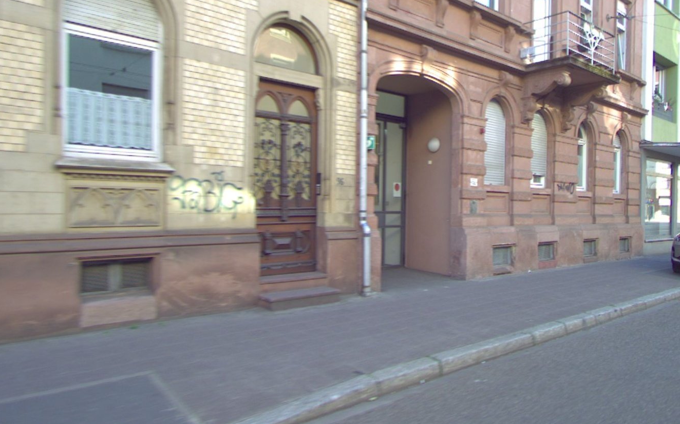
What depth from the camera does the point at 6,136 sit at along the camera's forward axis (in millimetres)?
5202

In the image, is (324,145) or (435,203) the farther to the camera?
(435,203)

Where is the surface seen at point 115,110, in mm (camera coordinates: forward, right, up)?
(6107, -2658, 1159)

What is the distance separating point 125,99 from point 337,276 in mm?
3777

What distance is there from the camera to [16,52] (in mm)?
5232

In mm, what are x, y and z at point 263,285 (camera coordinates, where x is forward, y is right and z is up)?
(7012, -1040, -963)

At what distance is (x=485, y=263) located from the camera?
10151mm

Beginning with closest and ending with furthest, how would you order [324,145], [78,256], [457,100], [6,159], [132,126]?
1. [6,159]
2. [78,256]
3. [132,126]
4. [324,145]
5. [457,100]

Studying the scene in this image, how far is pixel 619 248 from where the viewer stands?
14.2 meters

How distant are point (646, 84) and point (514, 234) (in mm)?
8587

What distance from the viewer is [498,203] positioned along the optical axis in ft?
35.8

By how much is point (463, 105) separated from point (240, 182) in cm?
511

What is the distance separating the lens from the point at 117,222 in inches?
233

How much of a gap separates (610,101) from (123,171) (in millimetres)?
13061

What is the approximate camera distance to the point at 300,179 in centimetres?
772

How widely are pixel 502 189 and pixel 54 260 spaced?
857cm

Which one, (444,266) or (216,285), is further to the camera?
(444,266)

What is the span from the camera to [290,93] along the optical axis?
760 centimetres

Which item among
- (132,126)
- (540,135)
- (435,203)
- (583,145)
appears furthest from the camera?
(583,145)

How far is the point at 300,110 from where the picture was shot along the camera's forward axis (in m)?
8.69

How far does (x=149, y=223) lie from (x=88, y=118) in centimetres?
134

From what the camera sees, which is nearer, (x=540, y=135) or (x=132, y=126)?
(x=132, y=126)

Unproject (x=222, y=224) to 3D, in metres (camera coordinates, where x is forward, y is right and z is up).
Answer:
(6.71, -1.54, -0.16)
